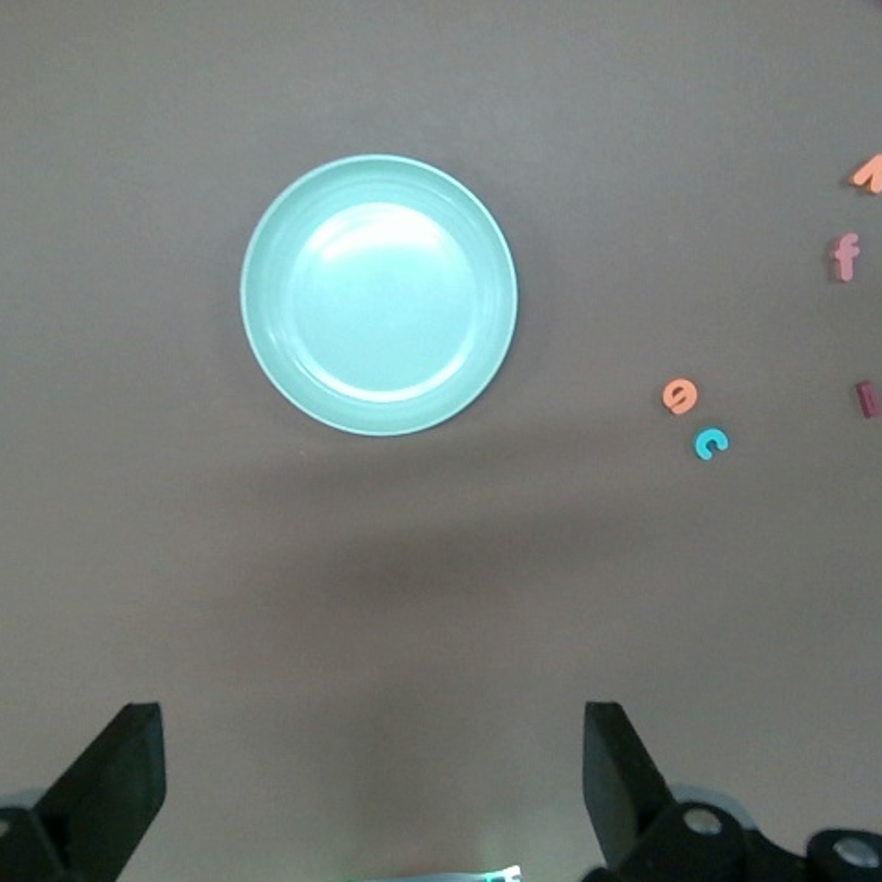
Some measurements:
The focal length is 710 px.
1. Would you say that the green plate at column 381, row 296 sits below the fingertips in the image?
no
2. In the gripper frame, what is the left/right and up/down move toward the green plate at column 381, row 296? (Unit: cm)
left by 2.0 cm; up by 14.2 cm
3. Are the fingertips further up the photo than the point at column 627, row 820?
yes
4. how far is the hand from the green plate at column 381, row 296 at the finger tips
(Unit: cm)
40.3 cm
